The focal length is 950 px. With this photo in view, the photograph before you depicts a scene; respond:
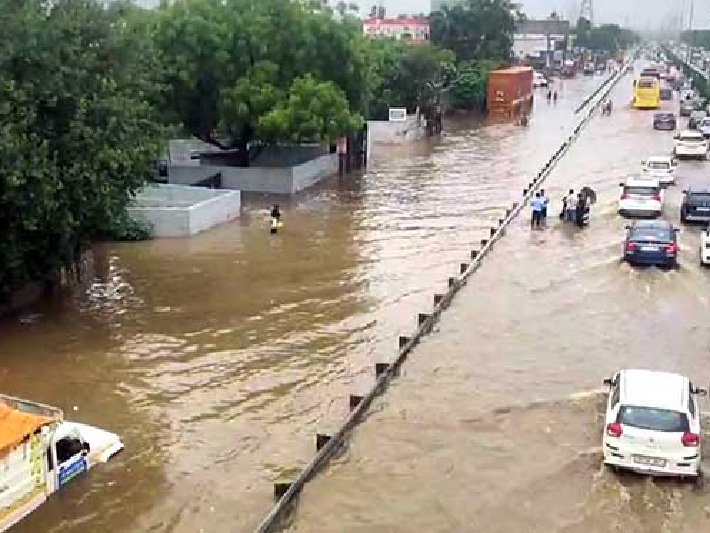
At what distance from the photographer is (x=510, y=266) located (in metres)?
26.7

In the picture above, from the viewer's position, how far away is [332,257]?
27887 mm

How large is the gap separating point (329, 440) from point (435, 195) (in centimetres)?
2608

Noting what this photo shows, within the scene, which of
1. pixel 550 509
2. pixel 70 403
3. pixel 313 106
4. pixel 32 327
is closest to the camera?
pixel 550 509

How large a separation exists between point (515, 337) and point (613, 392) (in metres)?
5.67

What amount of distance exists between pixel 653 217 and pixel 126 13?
1966 centimetres

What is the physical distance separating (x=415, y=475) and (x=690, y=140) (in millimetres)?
41962

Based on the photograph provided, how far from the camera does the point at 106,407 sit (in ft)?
54.0

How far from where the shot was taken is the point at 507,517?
1271 cm

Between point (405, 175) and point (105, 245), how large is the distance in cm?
2019

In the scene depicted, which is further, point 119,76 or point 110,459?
point 119,76

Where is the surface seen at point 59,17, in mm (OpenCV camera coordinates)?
(-6567, -5521, 20981)

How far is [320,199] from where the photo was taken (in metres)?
38.3

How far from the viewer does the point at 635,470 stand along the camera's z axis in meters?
13.7

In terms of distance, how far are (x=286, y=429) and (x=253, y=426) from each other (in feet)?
1.82

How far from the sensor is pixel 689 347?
1985 centimetres

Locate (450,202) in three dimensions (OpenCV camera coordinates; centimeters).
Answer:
(385, -259, 3808)

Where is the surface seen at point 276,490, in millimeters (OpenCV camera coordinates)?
(-1077, 3076, 12971)

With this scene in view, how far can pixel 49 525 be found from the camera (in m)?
12.7

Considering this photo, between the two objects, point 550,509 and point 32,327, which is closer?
point 550,509

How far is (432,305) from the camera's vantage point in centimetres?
2314

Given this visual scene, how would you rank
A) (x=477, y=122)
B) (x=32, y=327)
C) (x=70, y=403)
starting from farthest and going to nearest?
(x=477, y=122) → (x=32, y=327) → (x=70, y=403)

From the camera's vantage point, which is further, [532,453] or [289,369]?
[289,369]
